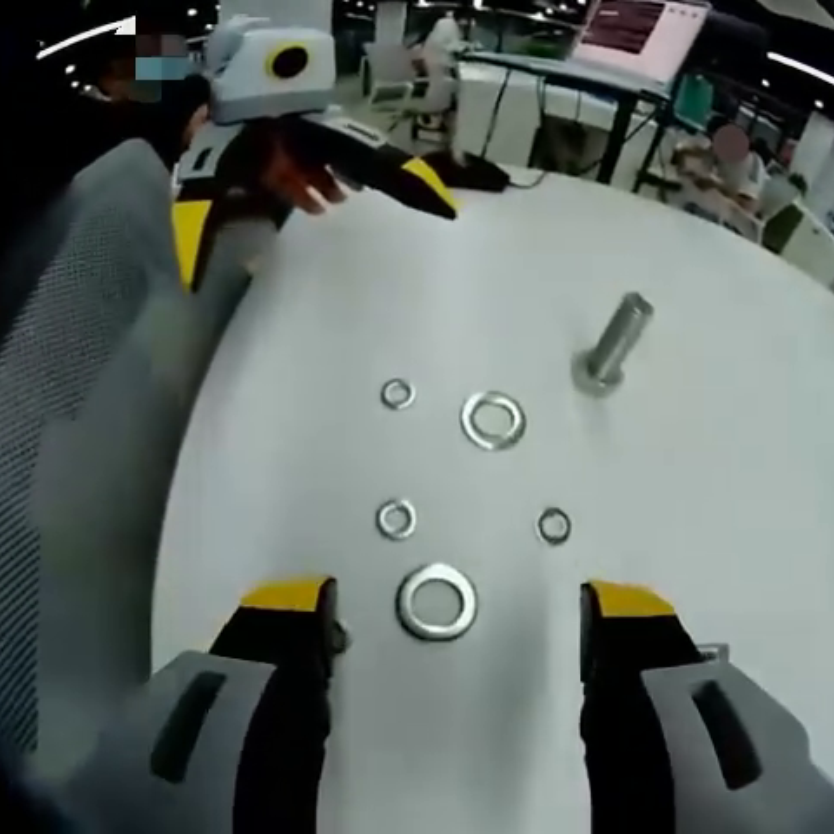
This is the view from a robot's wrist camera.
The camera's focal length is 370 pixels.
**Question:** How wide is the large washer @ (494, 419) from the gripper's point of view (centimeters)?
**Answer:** About 3.6cm.

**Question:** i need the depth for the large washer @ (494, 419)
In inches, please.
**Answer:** The depth is 7.8in.

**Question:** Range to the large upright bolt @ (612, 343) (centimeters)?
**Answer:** Around 18.1cm.

